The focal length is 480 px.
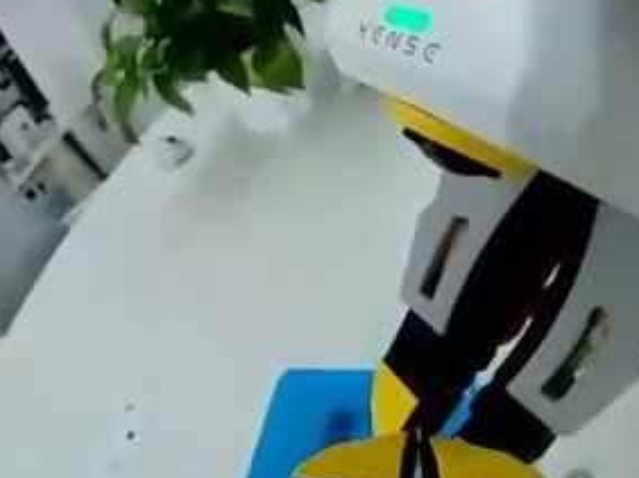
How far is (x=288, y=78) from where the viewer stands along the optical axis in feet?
1.76

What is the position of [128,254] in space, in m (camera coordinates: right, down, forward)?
(-0.283, 0.027, 0.667)

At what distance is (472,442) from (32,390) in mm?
665

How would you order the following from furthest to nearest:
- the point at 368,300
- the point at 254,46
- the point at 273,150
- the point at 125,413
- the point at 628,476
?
the point at 273,150, the point at 254,46, the point at 125,413, the point at 368,300, the point at 628,476

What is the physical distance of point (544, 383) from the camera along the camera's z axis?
10.9cm

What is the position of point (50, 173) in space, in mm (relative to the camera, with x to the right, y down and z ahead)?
(-2230, -472, 3471)

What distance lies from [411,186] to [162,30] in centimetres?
35.4

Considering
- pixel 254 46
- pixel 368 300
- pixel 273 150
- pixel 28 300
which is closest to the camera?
pixel 368 300

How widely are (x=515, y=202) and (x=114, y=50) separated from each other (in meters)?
0.61

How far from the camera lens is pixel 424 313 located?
0.467 ft

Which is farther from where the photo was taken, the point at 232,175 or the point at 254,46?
the point at 232,175

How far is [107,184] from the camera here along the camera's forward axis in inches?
38.96

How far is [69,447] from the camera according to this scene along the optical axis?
448 millimetres

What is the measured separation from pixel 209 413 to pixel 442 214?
0.31 meters

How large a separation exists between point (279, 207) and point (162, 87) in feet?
0.79

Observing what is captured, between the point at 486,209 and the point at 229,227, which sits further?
the point at 229,227

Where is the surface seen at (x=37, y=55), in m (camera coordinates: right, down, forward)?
(-1.987, -1.150, 2.688)

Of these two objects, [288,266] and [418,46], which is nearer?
[418,46]

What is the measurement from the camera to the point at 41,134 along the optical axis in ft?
9.15

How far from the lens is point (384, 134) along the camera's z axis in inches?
19.98

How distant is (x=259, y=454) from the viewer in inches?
10.01

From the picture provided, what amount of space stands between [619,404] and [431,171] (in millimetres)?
269

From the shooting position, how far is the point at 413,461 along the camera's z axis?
103mm
